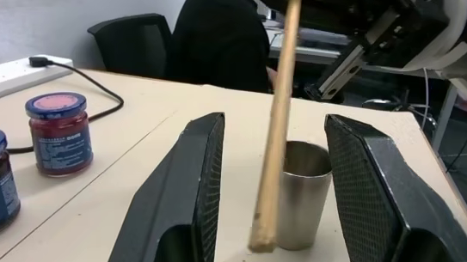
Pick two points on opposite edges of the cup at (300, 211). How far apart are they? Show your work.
Physical span ≈ 9.7 cm
Edge pixels: (294, 250), (311, 144)
Span in the image = √((311 - 294)² + (250 - 144)²) = 107 px
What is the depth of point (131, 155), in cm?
43.3
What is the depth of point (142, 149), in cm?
45.2
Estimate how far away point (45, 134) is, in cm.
34.7
